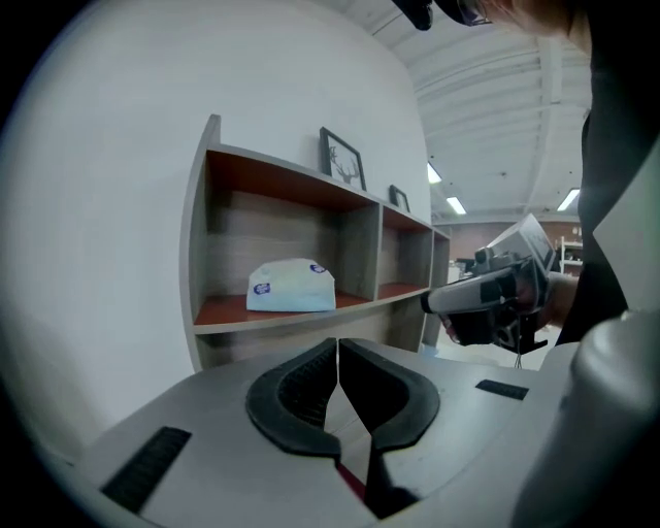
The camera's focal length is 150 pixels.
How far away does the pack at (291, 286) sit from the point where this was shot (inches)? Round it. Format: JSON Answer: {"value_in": 8}
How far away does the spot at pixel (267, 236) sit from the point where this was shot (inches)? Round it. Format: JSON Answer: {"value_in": 12}
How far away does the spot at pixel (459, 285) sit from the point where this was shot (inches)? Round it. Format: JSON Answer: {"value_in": 5}
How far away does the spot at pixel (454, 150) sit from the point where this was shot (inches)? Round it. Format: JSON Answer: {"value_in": 67}
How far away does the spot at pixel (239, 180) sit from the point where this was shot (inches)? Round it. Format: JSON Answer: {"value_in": 9}
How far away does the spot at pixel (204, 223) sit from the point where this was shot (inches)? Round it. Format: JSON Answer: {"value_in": 8}
